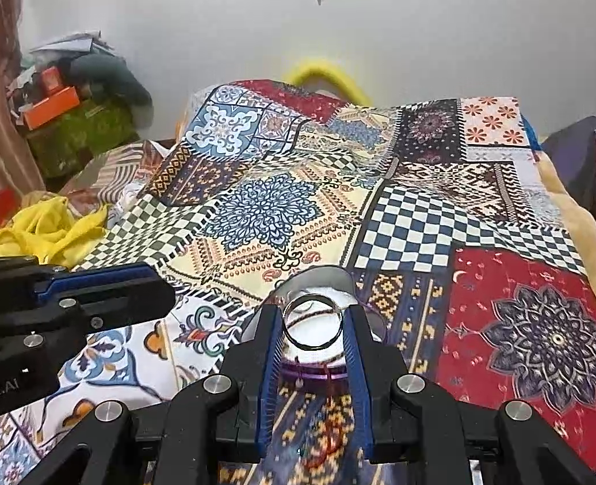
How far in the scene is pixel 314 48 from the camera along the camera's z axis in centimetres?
126.3

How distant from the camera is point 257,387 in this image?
80 millimetres

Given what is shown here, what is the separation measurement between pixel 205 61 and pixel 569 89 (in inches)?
61.49

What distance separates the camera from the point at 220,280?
1.029 ft

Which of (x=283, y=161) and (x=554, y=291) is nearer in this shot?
(x=554, y=291)

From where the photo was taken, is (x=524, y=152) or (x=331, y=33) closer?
(x=524, y=152)

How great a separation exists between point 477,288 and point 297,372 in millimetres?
160

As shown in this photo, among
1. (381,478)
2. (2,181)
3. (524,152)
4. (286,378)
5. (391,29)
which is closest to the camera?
(381,478)

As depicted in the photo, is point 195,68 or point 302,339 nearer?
point 302,339

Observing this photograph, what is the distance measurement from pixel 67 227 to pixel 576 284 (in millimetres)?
882

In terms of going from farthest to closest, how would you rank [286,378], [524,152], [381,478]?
[524,152] > [286,378] > [381,478]

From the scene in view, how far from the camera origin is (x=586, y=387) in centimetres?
16.7

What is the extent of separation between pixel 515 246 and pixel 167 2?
163.6 cm

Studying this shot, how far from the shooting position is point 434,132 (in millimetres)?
629

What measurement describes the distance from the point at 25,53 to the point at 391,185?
2.204m

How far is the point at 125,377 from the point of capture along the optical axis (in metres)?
0.227

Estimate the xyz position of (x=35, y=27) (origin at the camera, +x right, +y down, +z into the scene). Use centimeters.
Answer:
(-158.5, -125.4, 139.4)

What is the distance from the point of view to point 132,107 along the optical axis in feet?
5.362

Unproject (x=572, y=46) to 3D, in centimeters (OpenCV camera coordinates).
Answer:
(105.1, -73.8, 89.9)

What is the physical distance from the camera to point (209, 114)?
658mm

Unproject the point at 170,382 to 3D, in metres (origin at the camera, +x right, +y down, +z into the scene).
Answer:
(-0.093, 0.102, 0.233)

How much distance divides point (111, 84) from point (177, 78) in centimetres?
33.8

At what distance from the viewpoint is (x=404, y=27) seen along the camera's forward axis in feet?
3.634
